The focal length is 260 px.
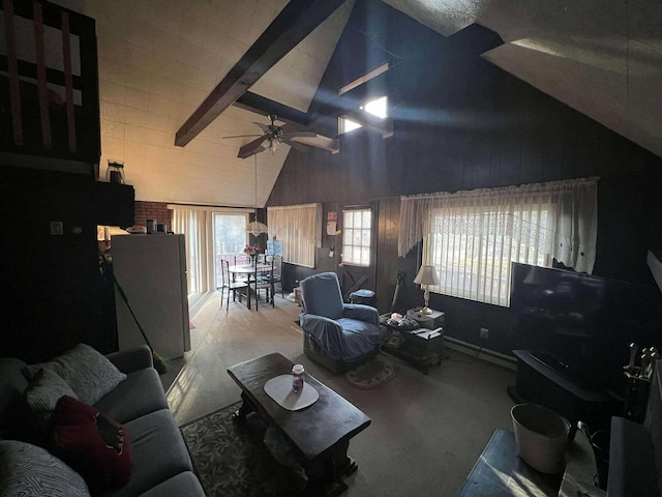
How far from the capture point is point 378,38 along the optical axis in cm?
379

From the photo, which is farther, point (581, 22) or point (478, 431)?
point (478, 431)

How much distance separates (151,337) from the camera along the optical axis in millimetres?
2990

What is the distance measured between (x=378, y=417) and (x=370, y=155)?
3.54 m

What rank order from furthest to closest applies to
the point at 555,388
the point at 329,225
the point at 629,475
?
the point at 329,225, the point at 555,388, the point at 629,475

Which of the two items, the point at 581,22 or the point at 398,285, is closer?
the point at 581,22

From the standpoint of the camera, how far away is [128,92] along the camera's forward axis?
11.3 ft

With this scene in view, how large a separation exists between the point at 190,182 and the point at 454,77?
4831mm

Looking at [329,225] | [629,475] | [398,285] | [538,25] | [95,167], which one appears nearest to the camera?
[629,475]

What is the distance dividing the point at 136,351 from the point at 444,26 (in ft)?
12.4

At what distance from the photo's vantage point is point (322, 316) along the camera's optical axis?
304cm

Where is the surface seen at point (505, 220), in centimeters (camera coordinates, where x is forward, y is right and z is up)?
(285, 193, 31)

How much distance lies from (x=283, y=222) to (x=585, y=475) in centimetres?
570

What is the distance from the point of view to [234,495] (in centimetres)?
149

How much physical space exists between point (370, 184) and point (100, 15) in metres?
3.70

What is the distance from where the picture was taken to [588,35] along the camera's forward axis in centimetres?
113

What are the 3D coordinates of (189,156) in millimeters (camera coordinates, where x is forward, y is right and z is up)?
(4711, -2586, 1677)

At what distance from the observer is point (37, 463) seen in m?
0.89

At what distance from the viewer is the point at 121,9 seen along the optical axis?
2.72 meters

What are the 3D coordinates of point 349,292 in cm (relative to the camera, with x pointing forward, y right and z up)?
(469, 33, -80)

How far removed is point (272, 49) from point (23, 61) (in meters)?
1.71

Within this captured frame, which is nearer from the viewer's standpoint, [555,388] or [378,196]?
[555,388]

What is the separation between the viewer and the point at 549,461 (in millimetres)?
1493
